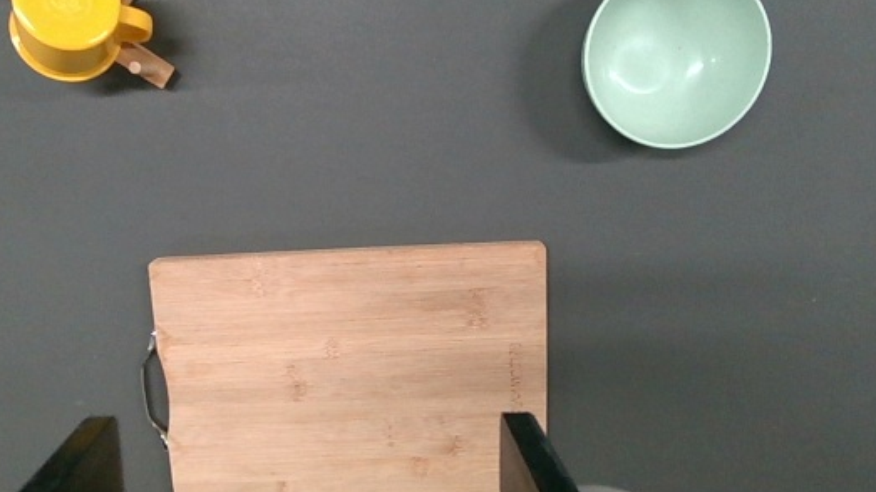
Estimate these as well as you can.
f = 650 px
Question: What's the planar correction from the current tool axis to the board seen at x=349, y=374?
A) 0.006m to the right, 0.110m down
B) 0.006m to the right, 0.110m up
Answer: A

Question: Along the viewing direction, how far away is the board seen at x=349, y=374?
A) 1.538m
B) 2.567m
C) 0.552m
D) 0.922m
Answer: C

